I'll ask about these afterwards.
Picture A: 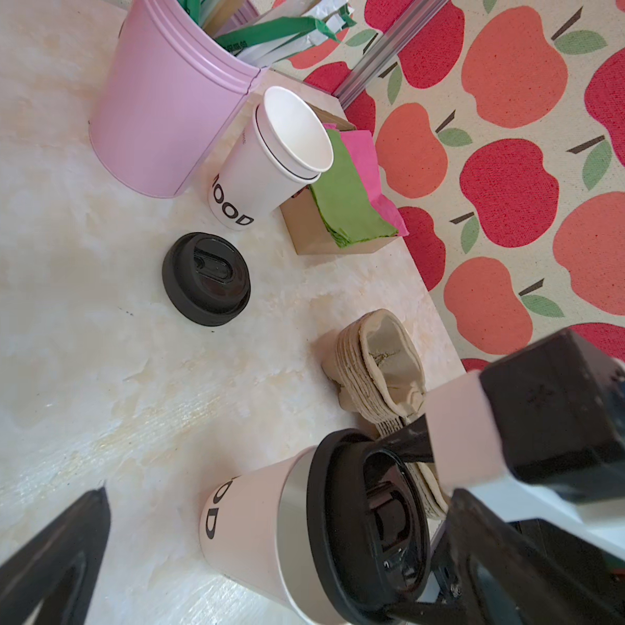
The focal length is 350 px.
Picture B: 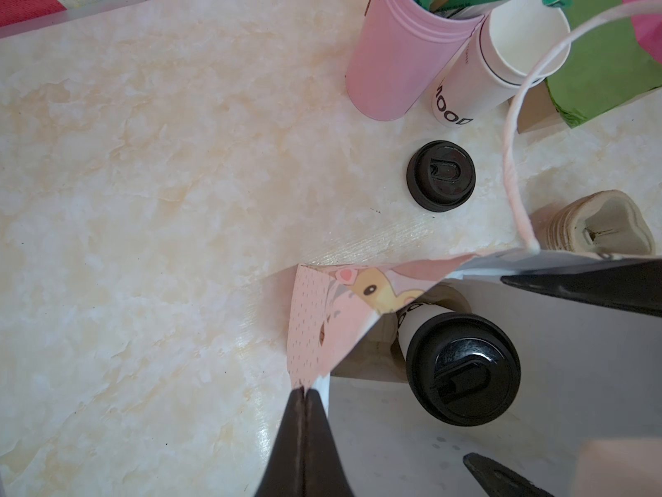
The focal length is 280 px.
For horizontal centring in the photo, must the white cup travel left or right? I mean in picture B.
left
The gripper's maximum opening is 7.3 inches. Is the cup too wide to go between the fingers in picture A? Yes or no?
no
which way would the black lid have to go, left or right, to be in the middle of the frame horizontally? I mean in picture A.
right
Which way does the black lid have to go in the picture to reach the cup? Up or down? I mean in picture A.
up
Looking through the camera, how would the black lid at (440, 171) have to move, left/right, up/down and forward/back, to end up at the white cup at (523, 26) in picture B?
1.6 inches right, 4.6 inches up, 3.4 inches back
